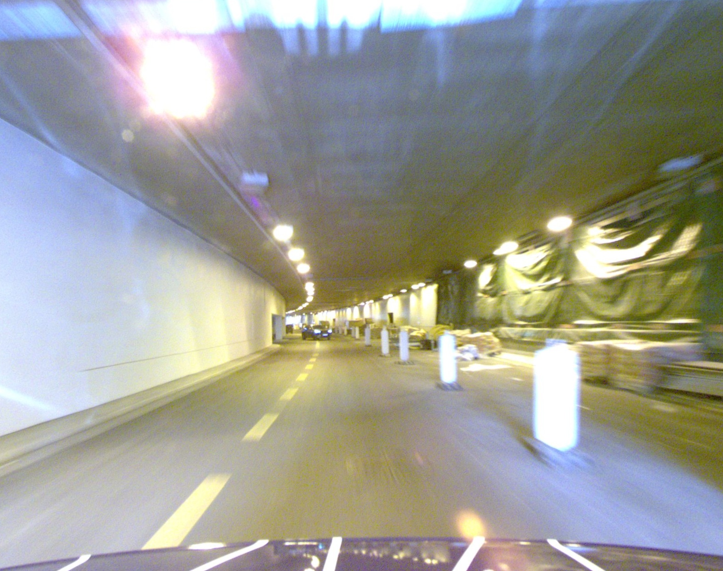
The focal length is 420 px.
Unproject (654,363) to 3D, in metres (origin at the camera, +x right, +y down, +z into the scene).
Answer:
(5.51, 1.50, 8.17)

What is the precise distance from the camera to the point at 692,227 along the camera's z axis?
9220 mm

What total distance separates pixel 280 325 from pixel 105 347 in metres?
33.0

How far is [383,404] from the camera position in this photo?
839 cm

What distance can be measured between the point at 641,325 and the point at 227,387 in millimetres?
10560

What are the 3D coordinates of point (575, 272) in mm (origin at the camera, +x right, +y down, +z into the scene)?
(6516, -348, 13412)

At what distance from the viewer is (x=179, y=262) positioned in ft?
38.4

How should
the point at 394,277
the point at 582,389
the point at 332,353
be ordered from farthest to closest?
1. the point at 394,277
2. the point at 332,353
3. the point at 582,389

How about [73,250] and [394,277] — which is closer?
[73,250]

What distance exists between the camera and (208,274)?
561 inches

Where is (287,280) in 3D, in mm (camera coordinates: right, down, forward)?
(-4761, -296, 26579)

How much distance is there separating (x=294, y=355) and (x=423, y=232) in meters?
11.0

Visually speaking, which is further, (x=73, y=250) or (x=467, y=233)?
(x=467, y=233)

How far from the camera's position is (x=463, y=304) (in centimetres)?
2441

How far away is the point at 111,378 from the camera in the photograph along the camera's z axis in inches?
310

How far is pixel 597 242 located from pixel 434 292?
1904 cm

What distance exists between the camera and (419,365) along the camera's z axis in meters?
15.6

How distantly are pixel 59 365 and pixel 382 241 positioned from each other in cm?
1038

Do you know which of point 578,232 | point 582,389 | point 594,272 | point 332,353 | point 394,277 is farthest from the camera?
point 394,277

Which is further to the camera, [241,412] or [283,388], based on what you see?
[283,388]

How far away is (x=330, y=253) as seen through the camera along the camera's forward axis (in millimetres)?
16692

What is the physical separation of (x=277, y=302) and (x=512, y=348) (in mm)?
20090

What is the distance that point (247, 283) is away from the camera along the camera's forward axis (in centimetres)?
2059
